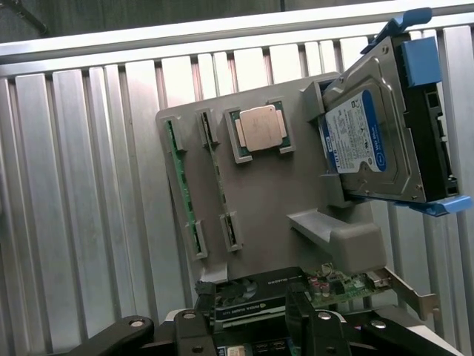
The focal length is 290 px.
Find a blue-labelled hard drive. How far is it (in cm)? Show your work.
Location: (370, 142)
Opposite edges: (372, 49), (395, 199)
Apparent size = √((395 − 372)² + (199 − 49)²) = 152 px
Actual size ≈ 10.1 cm
Depth = focal length × actual size / apparent size = 290 × 10.1 / 152 = 19.3 cm
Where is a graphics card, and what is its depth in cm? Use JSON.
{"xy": [272, 285], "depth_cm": 26.3}
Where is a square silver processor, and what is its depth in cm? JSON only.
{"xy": [261, 128], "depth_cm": 30.1}
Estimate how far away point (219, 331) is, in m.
0.31
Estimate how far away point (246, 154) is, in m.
0.30
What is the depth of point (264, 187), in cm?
31.6
